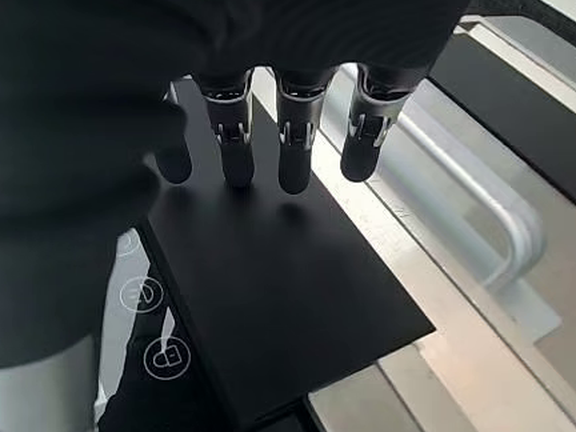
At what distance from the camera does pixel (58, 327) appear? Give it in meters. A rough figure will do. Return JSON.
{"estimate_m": 0.06}
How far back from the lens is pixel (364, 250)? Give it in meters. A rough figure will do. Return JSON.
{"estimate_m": 0.16}
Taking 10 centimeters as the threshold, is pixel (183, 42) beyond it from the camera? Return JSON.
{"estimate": false}
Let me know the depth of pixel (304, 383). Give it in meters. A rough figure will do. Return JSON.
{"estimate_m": 0.12}
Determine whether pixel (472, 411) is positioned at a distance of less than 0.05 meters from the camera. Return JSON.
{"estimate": false}
